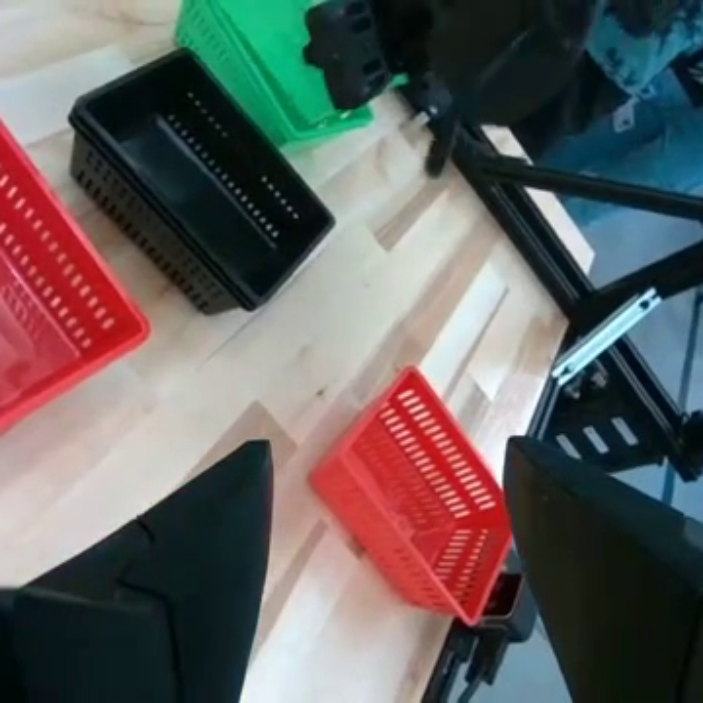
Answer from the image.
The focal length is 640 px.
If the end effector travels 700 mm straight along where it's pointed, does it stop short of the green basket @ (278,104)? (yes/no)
no
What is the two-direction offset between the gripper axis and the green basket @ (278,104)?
The move is 51 mm to the left and 73 mm up.
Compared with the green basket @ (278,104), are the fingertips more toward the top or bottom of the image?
The fingertips are nearer the bottom of the image than the green basket @ (278,104).
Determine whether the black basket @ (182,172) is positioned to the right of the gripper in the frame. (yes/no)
no
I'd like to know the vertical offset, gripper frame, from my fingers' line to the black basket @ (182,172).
25 mm up relative to the gripper axis.
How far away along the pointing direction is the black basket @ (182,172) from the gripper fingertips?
381 mm in the pointing direction.
